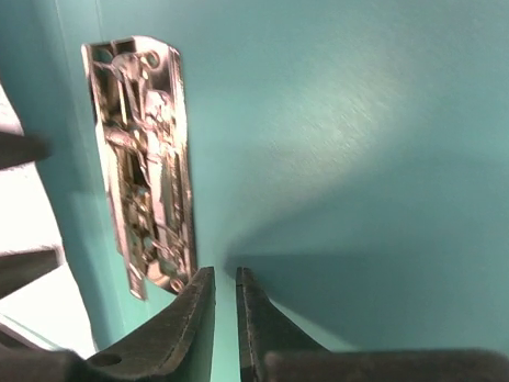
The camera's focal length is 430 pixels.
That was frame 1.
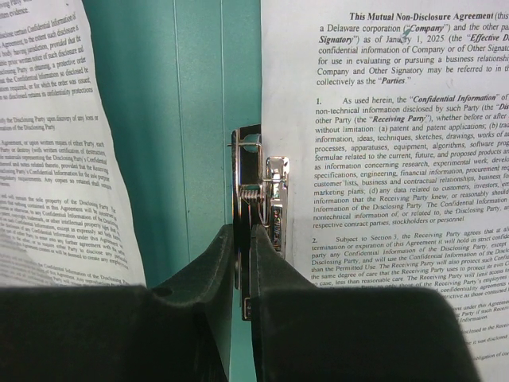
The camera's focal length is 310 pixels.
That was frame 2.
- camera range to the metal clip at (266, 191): 14.5 centimeters
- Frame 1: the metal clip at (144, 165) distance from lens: 15.0 centimeters
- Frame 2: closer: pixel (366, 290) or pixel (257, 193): Pixel (366, 290)
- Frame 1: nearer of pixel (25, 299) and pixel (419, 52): Pixel (419, 52)
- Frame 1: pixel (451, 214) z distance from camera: 10.0 centimeters
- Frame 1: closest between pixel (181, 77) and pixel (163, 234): Pixel (181, 77)
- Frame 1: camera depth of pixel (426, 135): 9.7 centimeters
